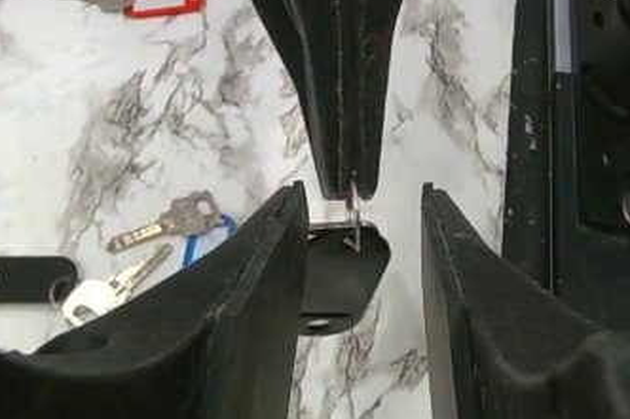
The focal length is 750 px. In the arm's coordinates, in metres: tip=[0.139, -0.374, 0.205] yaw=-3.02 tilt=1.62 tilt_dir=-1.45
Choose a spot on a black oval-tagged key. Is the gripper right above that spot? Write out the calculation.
Black oval-tagged key: pixel (344, 272)
Going straight down, the gripper lands at: (353, 285)
Gap right in the picture ≈ -0.003 m
Gap up in the picture ≈ 0.002 m
Picture right, in the arm's axes = (cos(yaw), sin(yaw)) = (cos(-3.02), sin(-3.02)) = (-0.993, -0.121)
Picture up, in the arm's axes = (-sin(yaw), cos(yaw)) = (0.121, -0.993)
Move = gap right × picture right + gap up × picture up = -0.003 × (-0.993, -0.121) + 0.002 × (0.121, -0.993) = (0.003, -0.002) m
Target = tip + move = (0.139, -0.374) + (0.003, -0.002) = (0.142, -0.376) m
Distance to move = √(0.003² + (-0.002)²) = 0.004 m
Lined up (within 0.02 m)? 0.004 < 0.02, so yes
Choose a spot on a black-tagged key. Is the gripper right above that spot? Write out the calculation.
Black-tagged key: pixel (2, 277)
Going straight down, the gripper lands at: (353, 285)
Gap right in the picture ≈ -0.148 m
Gap up in the picture ≈ 0.080 m
Picture right, in the arm's axes = (cos(yaw), sin(yaw)) = (cos(-3.02), sin(-3.02)) = (-0.993, -0.121)
Picture up, in the arm's axes = (-sin(yaw), cos(yaw)) = (0.121, -0.993)
Move = gap right × picture right + gap up × picture up = -0.148 × (-0.993, -0.121) + 0.080 × (0.121, -0.993) = (0.157, -0.062) m
Target = tip + move = (0.139, -0.374) + (0.157, -0.062) = (0.296, -0.436) m
Distance to move = √(0.157² + (-0.062)²) = 0.169 m
Lined up (within 0.02 m)? 0.169 ≥ 0.02, so no
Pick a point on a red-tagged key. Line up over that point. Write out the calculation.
Red-tagged key: pixel (188, 0)
Going straight down, the gripper lands at: (353, 285)
Gap right in the picture ≈ -0.102 m
Gap up in the picture ≈ 0.271 m
Picture right, in the arm's axes = (cos(yaw), sin(yaw)) = (cos(-3.02), sin(-3.02)) = (-0.993, -0.121)
Picture up, in the arm's axes = (-sin(yaw), cos(yaw)) = (0.121, -0.993)
Move = gap right × picture right + gap up × picture up = -0.102 × (-0.993, -0.121) + 0.271 × (0.121, -0.993) = (0.134, -0.257) m
Target = tip + move = (0.139, -0.374) + (0.134, -0.257) = (0.273, -0.631) m
Distance to move = √(0.134² + (-0.257)²) = 0.290 m
Already lined up (within 0.02 m)? 0.290 ≥ 0.02, so no
